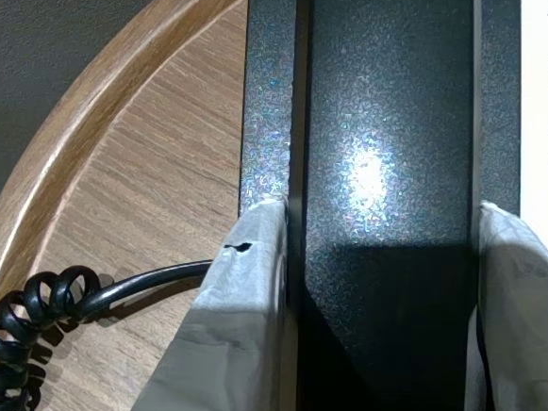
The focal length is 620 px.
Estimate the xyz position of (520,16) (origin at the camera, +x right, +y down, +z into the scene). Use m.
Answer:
(0.063, -0.048, 0.157)

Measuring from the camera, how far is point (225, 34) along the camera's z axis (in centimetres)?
21.7

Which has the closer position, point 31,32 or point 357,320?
point 357,320

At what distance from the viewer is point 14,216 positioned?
209mm

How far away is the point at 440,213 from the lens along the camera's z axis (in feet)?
0.317

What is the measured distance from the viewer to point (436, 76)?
10.1 centimetres

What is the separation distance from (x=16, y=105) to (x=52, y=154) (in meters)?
0.274

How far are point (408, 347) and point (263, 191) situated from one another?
0.047m

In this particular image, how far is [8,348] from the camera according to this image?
0.189 meters

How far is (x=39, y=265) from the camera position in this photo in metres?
0.206

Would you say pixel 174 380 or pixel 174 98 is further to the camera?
pixel 174 98

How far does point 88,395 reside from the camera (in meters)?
0.194

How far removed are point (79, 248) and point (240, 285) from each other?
0.445 feet

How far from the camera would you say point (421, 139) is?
0.327 ft

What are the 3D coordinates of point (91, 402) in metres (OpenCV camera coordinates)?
(-0.056, 0.061, 0.194)

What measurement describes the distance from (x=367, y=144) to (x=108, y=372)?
0.132 metres

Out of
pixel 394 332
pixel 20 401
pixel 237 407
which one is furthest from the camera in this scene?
pixel 20 401

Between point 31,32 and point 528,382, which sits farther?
point 31,32

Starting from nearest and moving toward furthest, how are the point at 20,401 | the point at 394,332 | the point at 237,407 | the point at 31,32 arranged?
the point at 237,407, the point at 394,332, the point at 20,401, the point at 31,32

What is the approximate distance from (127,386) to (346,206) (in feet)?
0.405

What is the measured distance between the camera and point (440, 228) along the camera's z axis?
0.096m

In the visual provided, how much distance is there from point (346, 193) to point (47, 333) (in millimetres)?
136

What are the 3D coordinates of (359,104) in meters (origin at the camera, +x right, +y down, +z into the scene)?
(0.014, -0.017, 0.102)
